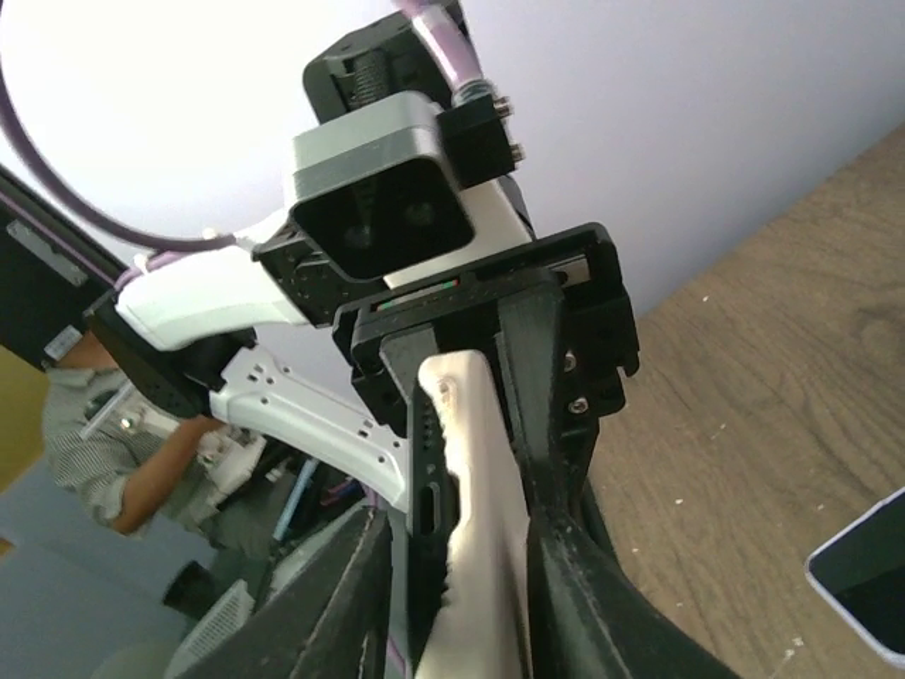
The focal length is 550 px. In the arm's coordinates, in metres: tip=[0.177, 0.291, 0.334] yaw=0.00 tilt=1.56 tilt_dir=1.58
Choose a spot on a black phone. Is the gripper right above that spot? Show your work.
Black phone: at (856, 572)
Spot straight below the gripper: (458, 538)
Offset right in the image: about 0.055 m
Offset up in the image: about 0.164 m (measured parallel to the ground, though from here the point appears below the landing spot)
Image right, in the arm's axes = (cos(yaw), sin(yaw)) = (cos(0.00), sin(0.00)) = (1.000, 0.000)
Image up, in the arm's axes = (-sin(yaw), cos(yaw)) = (0.000, 1.000)
Move = offset right * image right + offset up * image up = 0.055 * (1.000, 0.000) + 0.164 * (0.000, 1.000) = (0.055, 0.164) m
Target = tip + move = (0.177, 0.291) + (0.055, 0.164) = (0.232, 0.455) m
Distance to move = sqrt(0.055^2 + 0.164^2) = 0.173 m
Lined up (within 0.02 m)? 0.173 >= 0.02, so no
